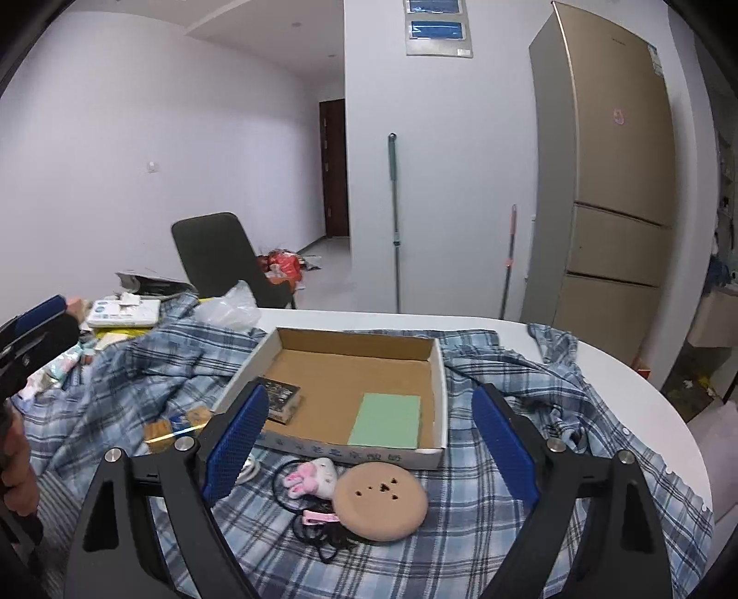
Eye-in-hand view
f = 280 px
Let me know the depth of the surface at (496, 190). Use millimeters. Around 1187 millimeters.
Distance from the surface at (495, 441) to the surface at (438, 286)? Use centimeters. Looks like 143.8 centimeters.
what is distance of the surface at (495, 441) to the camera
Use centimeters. 8.4 centimeters.
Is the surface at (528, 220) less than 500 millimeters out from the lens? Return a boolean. False
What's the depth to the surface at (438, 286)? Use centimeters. 147.4 centimeters from the camera.
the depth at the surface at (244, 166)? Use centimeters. Its depth is about 226.2 centimeters.
